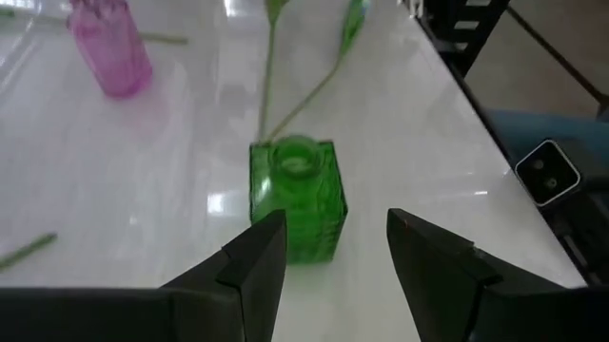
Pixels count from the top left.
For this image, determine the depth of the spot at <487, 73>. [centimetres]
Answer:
172.2
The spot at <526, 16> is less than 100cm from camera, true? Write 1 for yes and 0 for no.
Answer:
0
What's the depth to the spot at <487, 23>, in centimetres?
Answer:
57.3
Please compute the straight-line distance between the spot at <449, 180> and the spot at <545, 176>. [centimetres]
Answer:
7.1
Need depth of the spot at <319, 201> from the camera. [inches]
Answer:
6.2
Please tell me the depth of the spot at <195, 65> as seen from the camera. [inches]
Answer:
13.3
